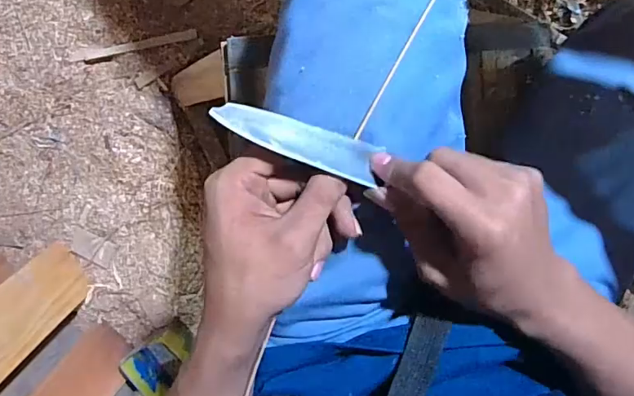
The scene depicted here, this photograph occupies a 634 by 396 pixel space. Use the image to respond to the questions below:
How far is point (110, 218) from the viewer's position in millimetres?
875

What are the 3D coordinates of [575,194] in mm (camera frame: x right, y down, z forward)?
(212, 3, 377)

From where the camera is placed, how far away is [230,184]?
283 mm

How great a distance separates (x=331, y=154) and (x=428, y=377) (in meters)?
0.162

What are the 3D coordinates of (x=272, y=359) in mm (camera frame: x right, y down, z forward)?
(-33, 119, 355)

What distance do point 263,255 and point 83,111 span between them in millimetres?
690

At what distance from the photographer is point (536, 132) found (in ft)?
1.409

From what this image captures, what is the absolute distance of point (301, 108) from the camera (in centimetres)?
31.0

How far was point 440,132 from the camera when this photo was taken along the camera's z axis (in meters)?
0.322

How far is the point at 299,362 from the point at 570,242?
0.771ft

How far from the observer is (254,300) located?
282mm

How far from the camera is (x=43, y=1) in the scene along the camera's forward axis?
783 mm

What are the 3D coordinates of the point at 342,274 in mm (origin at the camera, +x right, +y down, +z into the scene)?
(16, 51, 331)

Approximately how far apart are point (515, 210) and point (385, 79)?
108 mm

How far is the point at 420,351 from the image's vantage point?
32.1 cm

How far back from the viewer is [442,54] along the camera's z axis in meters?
0.303
